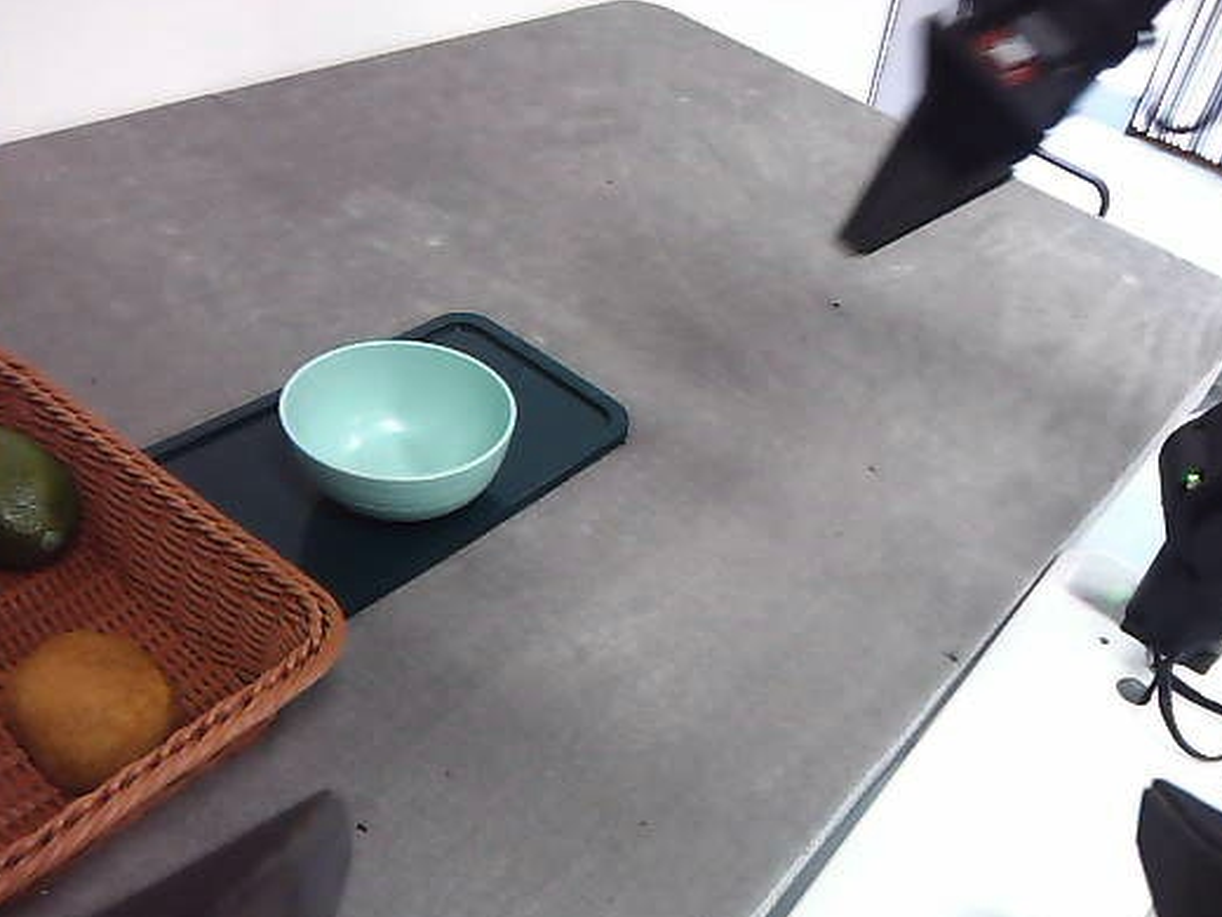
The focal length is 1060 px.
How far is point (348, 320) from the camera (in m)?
0.720
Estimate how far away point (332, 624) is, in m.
0.461
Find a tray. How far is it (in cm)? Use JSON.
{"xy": [555, 417], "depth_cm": 68.6}
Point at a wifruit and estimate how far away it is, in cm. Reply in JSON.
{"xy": [90, 708], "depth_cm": 42.0}
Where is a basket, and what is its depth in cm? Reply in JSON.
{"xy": [226, 614], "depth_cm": 49.0}
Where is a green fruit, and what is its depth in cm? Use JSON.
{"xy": [19, 494], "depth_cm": 48.5}
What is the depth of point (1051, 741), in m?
0.576
